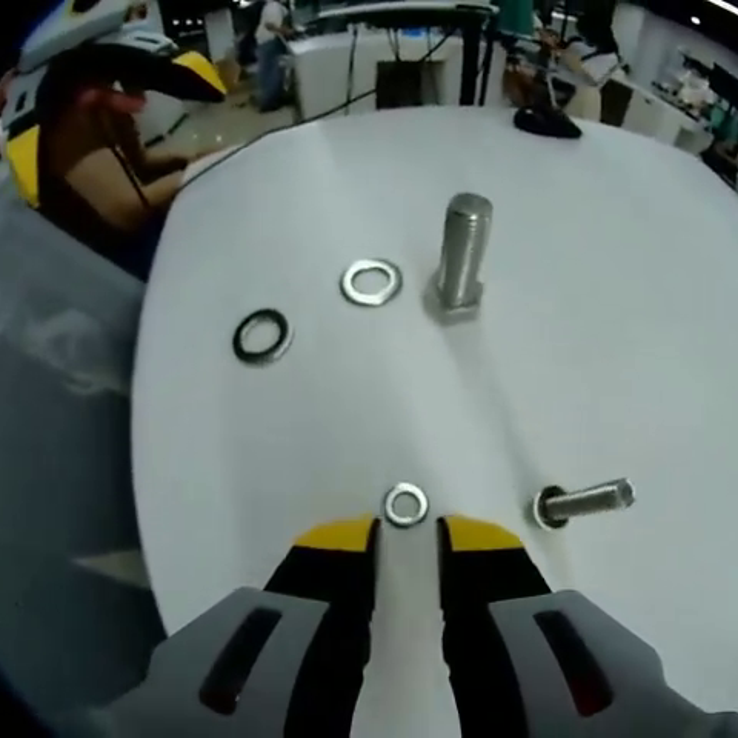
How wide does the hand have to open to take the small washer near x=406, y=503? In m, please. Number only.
0.019
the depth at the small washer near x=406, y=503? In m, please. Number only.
0.130
